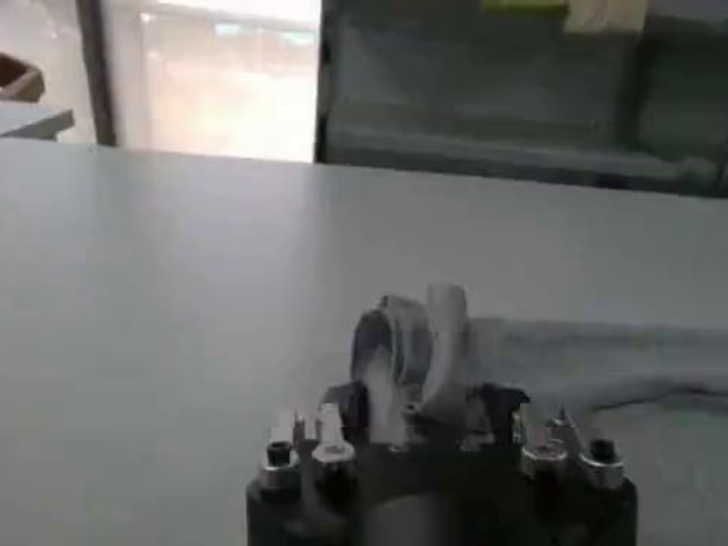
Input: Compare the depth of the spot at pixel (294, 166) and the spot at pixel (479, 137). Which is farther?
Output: Looks like the spot at pixel (479, 137).
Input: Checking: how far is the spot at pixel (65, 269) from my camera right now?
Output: It's roughly 31.3 centimeters from the lens.
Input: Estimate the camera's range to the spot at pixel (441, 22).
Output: 136.0 centimeters or so.
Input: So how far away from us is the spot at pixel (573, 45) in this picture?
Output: Its depth is about 140.2 centimeters.
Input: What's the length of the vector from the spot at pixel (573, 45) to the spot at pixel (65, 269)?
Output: About 150.8 centimeters, straight-line.
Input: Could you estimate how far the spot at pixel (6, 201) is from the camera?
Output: Its depth is about 40.2 centimeters.
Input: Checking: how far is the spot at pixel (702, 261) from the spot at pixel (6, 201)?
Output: Roughly 60.1 centimeters in a straight line.
